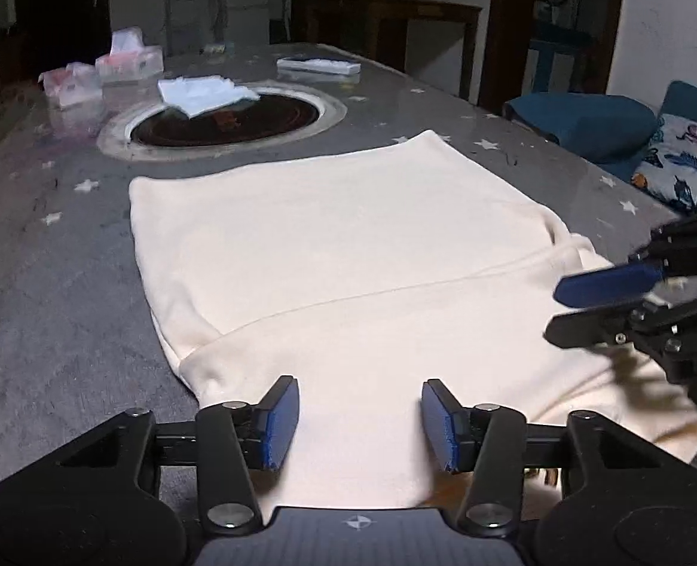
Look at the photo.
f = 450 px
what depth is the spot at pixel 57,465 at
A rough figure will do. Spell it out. Sixty-three millimetres
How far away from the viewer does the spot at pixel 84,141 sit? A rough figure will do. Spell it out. Four hundred fifty-six millimetres
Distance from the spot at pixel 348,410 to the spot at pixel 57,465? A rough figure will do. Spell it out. One hundred fourteen millimetres
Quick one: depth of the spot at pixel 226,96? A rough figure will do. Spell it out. Five hundred seventy-eight millimetres
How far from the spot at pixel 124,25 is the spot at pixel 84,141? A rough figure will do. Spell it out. Four thousand five hundred six millimetres
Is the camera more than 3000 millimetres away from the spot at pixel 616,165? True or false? False
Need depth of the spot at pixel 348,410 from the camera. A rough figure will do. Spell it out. One hundred sixty-three millimetres
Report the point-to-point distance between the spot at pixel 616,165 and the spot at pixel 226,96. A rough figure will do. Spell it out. One thousand three hundred four millimetres
